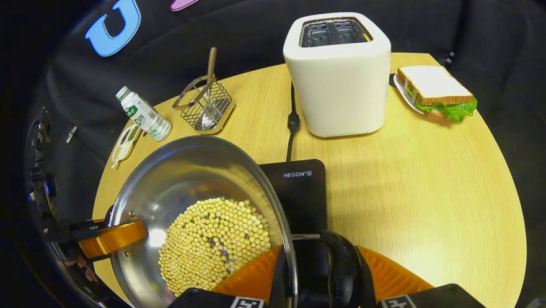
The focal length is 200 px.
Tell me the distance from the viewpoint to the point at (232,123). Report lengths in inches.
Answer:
17.0 inches
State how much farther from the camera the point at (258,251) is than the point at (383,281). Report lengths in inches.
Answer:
4.4 inches
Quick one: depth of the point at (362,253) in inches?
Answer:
4.2 inches
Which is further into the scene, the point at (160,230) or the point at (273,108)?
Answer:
the point at (273,108)
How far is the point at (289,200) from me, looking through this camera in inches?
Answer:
8.7 inches
